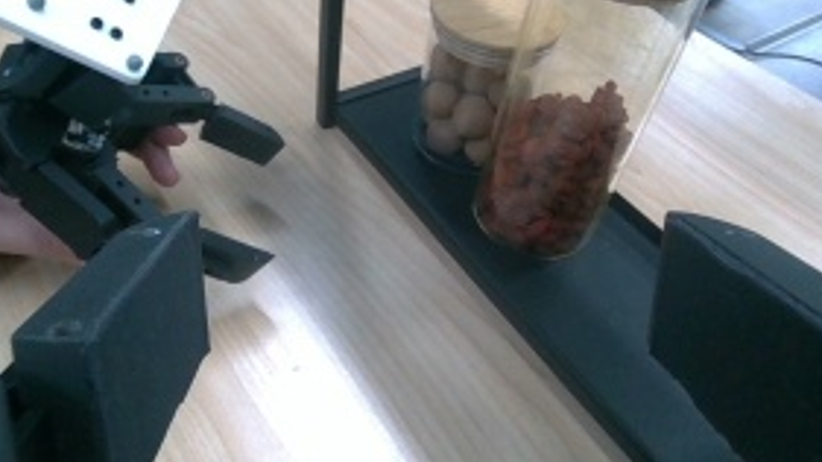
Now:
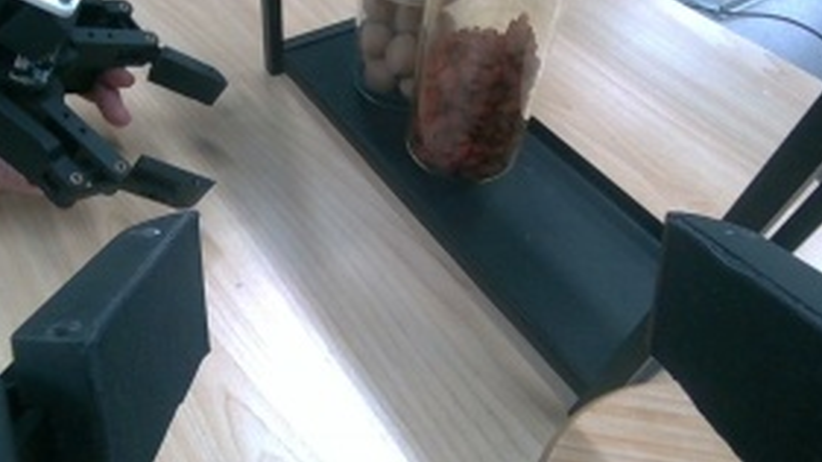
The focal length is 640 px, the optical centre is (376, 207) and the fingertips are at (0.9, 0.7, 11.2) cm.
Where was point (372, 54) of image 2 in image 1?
[438, 113]
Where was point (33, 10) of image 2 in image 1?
[97, 76]
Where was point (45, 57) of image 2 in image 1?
[101, 120]
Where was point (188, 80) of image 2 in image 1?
[243, 139]
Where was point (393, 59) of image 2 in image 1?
[460, 120]
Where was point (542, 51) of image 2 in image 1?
[636, 125]
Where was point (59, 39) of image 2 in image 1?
[117, 100]
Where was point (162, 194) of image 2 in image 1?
[218, 270]
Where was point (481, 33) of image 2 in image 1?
[565, 101]
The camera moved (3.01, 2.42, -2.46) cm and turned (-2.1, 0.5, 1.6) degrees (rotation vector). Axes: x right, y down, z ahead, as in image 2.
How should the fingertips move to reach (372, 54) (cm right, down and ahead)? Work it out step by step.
Same point in image 1: (438, 113)
Lens distortion: small
With the camera's turn undone = (438, 113) rotated by (2.1, -0.5, -1.6) degrees = (430, 87)
Disparity in x = 430 − 372 = 58 px
Pixels from centre = 430 − 376 = 54 px
Depth = (focal length × move right − pixels from centre × move ahead) ÷ disparity = (640 × 3.01 − 54 × (-2.46)) ÷ 58 = (1926.4 − (-132.84)) ÷ 58 = 2059.24 ÷ 58 = 35.5 cm
Right of the camera = (x − centre x) × depth ÷ focal length = (372 − 376) × 35.5 ÷ 640 = -0.2 cm
Down from the camera = (y − centre y) × depth ÷ focal length = (54 − 207) × 35.5 ÷ 640 = -8.5 cm
From the fingertips = (right, down, depth) − fingertips = (-0.2, -8.5, 35.5) − (0.9, 0.7, 11.2) = (-1.1, -9.2, 24.3) cm
Between the fingers? no
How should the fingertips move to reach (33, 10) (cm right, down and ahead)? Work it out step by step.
Same point in image 1: (97, 76)
Lens distortion: small
With the camera's turn undone = (97, 76) rotated by (2.1, -0.5, -1.6) degrees = (84, 59)
Disparity in x = 84 − 33 = 51 px
Pixels from centre = 84 − 376 = -292 px
Depth = (focal length × move right − pixels from centre × move ahead) ÷ disparity = (640 × 3.01 − (-292) × (-2.46)) ÷ 51 = (1926.4 − 718.32) ÷ 51 = 1208.08 ÷ 51 = 23.7 cm
Right of the camera = (x − centre x) × depth ÷ focal length = (33 − 376) × 23.7 ÷ 640 = -12.7 cm
Down from the camera = (y − centre y) × depth ÷ focal length = (10 − 207) × 23.7 ÷ 640 = -7.3 cm
From the fingertips = (right, down, depth) − fingertips = (-12.7, -7.3, 23.7) − (0.9, 0.7, 11.2) = (-13.6, -8.0, 12.5) cm
Between the fingers? no
